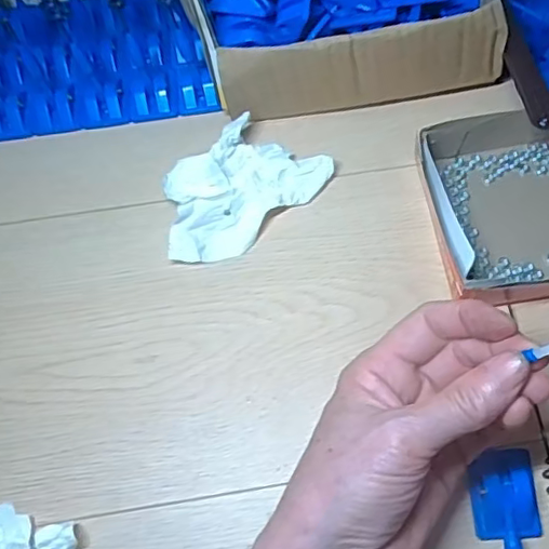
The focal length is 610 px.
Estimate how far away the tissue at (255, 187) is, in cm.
39.7
